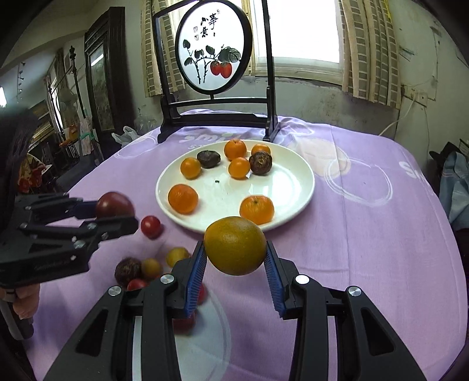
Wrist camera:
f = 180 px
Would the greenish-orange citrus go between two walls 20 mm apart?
No

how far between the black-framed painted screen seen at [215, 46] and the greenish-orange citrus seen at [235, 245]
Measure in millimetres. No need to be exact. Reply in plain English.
About 473 mm, straight-line.

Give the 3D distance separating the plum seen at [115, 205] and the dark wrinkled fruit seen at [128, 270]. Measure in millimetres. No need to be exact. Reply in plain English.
~93 mm

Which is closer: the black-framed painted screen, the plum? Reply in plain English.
The plum is in front.

